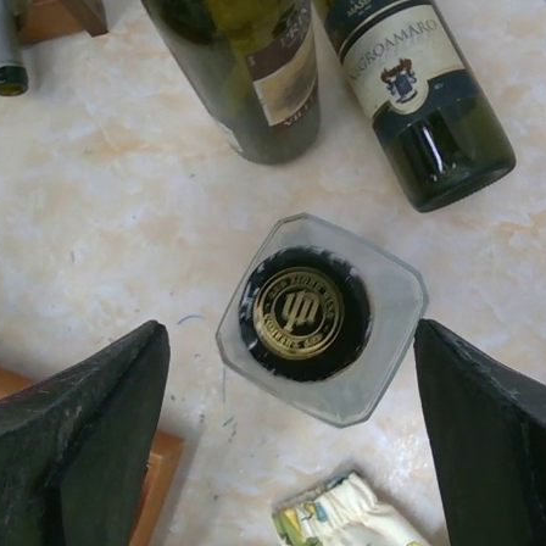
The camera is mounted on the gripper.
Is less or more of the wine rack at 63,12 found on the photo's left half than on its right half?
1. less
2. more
2
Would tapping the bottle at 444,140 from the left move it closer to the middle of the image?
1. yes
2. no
2
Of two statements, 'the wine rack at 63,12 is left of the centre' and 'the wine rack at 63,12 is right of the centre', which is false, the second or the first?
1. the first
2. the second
2
